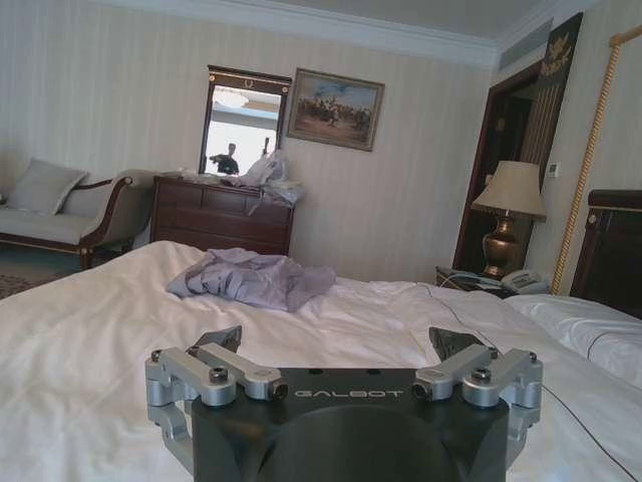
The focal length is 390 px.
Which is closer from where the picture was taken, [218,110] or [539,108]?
[539,108]

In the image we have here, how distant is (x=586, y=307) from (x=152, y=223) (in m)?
2.962

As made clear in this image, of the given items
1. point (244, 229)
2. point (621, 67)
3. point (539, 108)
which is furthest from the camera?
point (244, 229)

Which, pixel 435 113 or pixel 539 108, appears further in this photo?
pixel 435 113

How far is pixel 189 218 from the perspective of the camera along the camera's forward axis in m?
3.216

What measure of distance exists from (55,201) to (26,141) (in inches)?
28.71

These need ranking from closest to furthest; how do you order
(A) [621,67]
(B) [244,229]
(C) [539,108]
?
(A) [621,67], (C) [539,108], (B) [244,229]

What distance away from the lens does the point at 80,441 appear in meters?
0.526

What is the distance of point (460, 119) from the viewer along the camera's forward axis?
3568 mm

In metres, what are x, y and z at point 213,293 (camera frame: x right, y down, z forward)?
(-0.319, 0.155, 1.212)

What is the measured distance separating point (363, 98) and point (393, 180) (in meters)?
0.781

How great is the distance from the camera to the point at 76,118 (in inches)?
139.63

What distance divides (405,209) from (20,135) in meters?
3.616

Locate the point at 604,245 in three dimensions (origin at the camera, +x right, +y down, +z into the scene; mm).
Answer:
(1344, 9, 1818)

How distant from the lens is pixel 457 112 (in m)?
3.559

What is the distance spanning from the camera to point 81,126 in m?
3.558

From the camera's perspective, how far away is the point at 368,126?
3.568m

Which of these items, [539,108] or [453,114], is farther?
[453,114]

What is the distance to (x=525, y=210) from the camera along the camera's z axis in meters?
2.228

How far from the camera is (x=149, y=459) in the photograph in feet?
1.691

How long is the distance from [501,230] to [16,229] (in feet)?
11.282

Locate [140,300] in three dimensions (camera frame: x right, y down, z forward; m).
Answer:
(-0.481, 0.156, 1.071)

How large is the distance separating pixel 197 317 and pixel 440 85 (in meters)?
3.313
